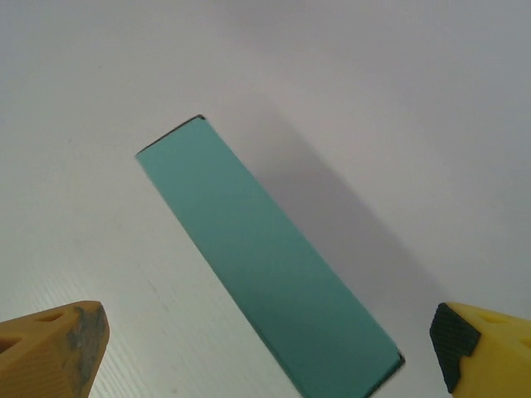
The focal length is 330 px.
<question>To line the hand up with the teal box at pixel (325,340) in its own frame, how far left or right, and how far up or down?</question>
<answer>right by 2.2 centimetres; down by 3.3 centimetres</answer>
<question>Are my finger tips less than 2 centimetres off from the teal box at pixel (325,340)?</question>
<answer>no</answer>
